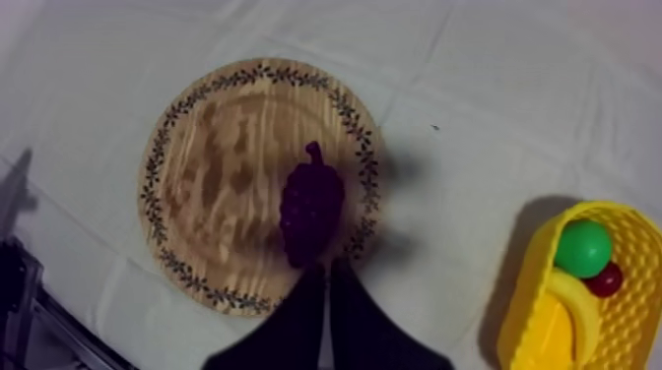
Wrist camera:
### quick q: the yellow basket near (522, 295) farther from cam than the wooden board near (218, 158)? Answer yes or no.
No

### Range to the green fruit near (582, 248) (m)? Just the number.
0.347

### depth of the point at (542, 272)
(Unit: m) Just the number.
0.303

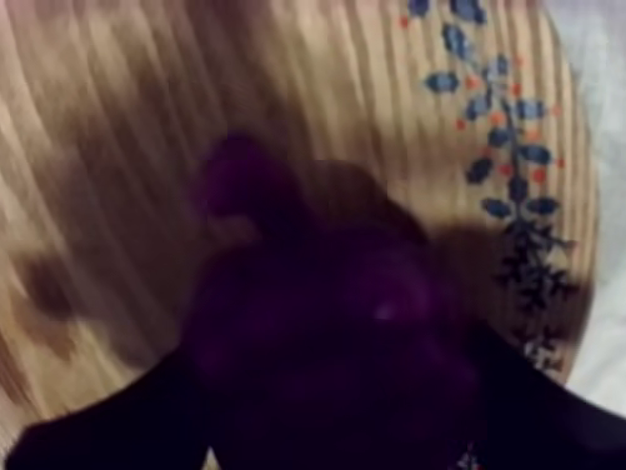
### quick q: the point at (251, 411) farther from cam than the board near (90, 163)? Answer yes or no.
No

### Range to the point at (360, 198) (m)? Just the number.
0.117

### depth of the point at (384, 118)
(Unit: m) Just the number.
0.107

